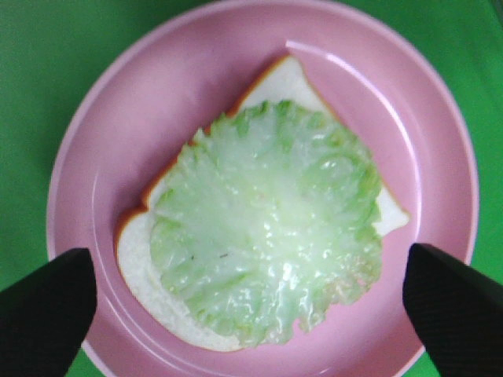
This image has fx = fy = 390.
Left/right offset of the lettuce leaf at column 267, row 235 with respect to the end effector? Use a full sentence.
To line the gripper up with the lettuce leaf at column 267, row 235, it needs to move 10 mm right.

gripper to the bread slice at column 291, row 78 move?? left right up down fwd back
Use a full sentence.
The three-part move needed to put the fingertips on the bread slice at column 291, row 78 is 21 mm right, 48 mm up and 90 mm forward.

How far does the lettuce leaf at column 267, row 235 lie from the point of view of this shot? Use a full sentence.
The camera is separated from the lettuce leaf at column 267, row 235 by 191 mm.

